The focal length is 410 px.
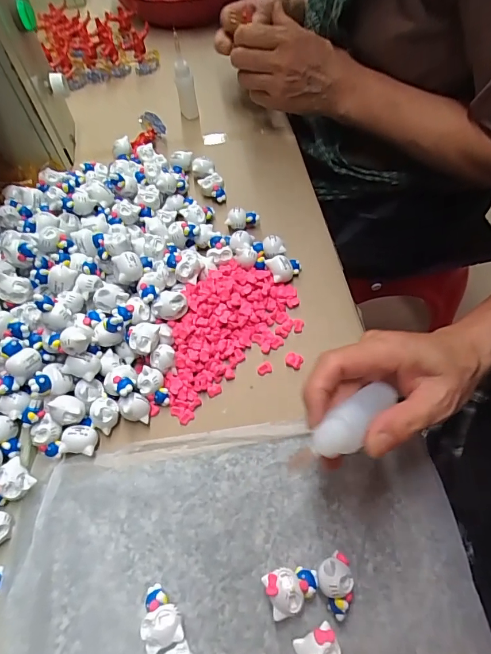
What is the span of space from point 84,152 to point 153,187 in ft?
0.551

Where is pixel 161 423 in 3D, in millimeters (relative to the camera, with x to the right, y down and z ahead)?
(-68, 78, 337)

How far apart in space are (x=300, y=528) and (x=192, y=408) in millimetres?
121

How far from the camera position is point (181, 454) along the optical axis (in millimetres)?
324

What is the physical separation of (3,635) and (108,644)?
6.3 cm

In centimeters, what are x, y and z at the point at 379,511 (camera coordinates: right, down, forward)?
(9.6, 13.2, 29.5)

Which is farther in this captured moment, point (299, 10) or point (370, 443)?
point (299, 10)

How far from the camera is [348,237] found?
58.8cm

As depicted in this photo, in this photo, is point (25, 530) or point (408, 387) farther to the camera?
point (25, 530)

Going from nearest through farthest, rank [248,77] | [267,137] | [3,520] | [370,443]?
[370,443]
[3,520]
[248,77]
[267,137]

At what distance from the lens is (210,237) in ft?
1.313

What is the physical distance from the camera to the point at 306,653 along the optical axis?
0.245 meters

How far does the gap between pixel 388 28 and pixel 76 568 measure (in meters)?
0.535

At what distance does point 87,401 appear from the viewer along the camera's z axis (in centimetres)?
33.0

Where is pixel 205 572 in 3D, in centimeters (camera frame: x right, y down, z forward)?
(-2.7, 16.7, 28.4)

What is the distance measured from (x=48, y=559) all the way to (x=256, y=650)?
0.154m

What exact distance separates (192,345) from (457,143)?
1.153 feet

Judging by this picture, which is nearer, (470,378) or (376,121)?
(470,378)

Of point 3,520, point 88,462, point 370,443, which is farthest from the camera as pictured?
point 88,462

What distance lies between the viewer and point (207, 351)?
348 millimetres

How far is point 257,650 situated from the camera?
10.27 inches

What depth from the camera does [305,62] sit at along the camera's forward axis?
430mm

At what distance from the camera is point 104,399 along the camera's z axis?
32.8 cm
